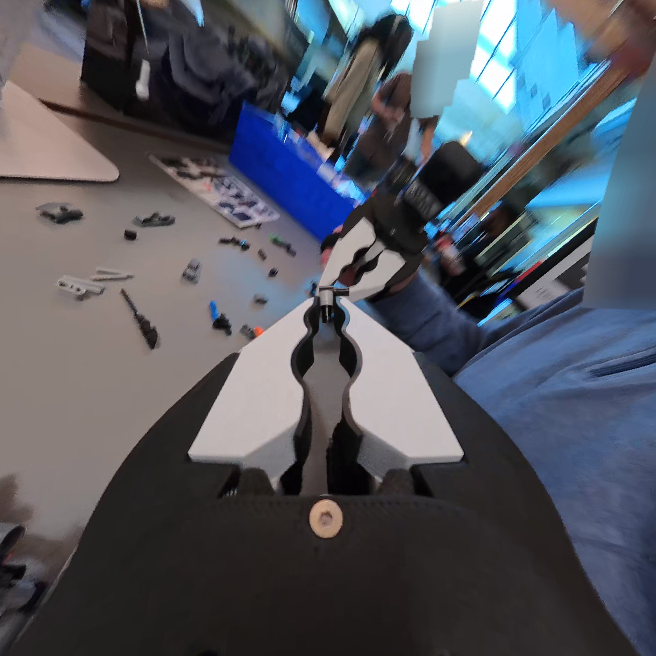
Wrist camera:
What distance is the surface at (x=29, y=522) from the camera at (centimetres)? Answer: Approximately 11.6 centimetres
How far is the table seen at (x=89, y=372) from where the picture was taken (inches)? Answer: Approximately 6.5 inches
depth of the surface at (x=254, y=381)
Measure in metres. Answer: Approximately 0.083 metres
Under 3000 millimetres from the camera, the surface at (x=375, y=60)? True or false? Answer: True
